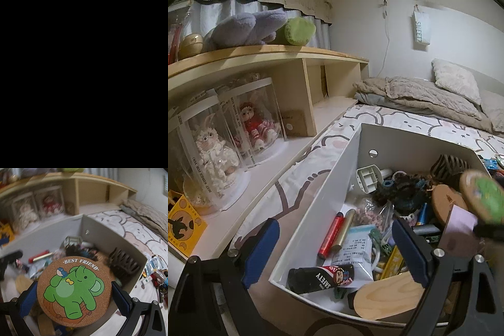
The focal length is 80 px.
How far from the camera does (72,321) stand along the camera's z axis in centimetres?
6.7

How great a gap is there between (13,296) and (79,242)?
0.267 metres

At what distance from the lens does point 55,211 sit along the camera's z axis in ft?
1.488

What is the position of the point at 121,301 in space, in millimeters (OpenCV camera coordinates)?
(42, 53, 74)

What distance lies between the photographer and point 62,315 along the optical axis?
0.070 metres

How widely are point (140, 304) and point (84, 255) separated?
6.94 inches

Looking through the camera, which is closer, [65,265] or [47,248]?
[65,265]

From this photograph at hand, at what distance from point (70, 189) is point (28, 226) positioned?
0.316m

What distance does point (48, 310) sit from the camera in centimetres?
7.1

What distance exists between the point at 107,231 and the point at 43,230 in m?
0.192

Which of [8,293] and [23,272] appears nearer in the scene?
[8,293]

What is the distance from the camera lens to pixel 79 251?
22.0cm

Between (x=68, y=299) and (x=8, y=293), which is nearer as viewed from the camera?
(x=68, y=299)

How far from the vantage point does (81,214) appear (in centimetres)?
28.6

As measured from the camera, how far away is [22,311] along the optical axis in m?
0.047

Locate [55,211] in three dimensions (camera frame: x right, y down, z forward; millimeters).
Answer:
(-169, -250, 456)

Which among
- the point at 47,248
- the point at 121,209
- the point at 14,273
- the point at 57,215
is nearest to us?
the point at 14,273

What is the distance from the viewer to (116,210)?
70.4 centimetres

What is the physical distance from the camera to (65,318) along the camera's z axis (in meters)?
0.068

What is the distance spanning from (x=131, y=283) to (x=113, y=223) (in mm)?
467

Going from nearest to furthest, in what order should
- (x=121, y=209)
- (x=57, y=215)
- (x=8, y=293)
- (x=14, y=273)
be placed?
(x=8, y=293) → (x=14, y=273) → (x=57, y=215) → (x=121, y=209)

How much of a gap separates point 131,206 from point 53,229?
820mm

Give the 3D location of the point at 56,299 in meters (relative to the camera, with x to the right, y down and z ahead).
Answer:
(-0.030, 0.054, 0.080)
